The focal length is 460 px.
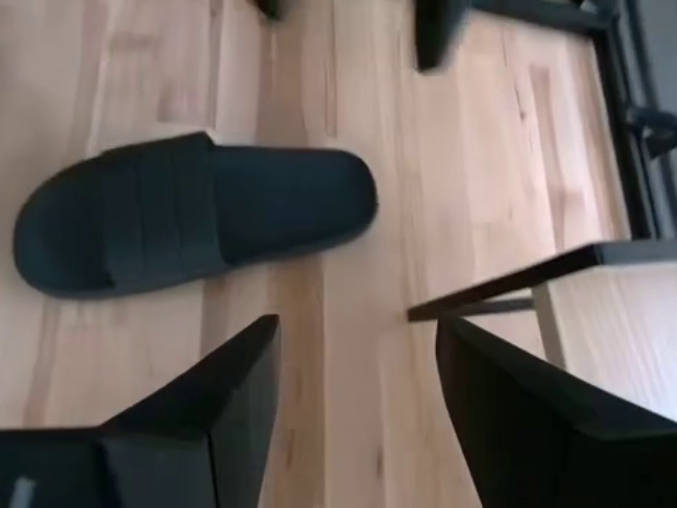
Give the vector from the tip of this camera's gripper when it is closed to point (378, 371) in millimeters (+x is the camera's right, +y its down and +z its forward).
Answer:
(23, 70, 234)

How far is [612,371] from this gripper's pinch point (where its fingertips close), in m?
0.18

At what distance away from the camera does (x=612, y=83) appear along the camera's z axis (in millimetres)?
500

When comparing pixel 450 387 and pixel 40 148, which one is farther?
pixel 40 148

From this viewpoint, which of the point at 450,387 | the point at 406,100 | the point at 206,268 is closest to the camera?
the point at 450,387

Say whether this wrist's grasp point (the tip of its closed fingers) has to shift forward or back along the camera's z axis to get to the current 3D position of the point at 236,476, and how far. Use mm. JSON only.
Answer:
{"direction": "back", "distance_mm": 41}

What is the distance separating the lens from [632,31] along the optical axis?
1.718 feet

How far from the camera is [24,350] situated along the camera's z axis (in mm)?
274

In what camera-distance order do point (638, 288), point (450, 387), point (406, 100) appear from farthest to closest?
point (406, 100) > point (638, 288) > point (450, 387)

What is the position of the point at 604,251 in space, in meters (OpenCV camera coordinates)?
(0.114, -0.001, 0.199)

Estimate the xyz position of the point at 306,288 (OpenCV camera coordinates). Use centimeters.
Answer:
(-2.4, 2.6, 34.4)

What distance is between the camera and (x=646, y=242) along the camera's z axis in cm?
21.1

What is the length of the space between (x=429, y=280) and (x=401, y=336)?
5.5cm

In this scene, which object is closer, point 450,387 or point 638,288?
point 450,387

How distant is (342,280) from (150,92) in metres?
0.21

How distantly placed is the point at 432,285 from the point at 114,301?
241 millimetres

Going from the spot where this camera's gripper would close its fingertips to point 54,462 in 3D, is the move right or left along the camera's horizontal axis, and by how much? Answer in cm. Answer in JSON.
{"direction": "left", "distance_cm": 2.9}

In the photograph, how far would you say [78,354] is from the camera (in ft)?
0.93

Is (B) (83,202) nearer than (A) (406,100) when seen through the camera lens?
Yes

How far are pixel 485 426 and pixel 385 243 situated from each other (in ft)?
0.97

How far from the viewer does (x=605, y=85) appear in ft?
1.67

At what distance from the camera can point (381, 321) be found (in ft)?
1.17

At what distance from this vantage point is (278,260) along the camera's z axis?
0.34m

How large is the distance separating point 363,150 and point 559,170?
20.8 centimetres

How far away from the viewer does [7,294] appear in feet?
0.92

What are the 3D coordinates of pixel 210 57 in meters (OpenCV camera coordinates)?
(-0.106, -0.163, 0.373)

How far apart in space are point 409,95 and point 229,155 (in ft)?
0.65
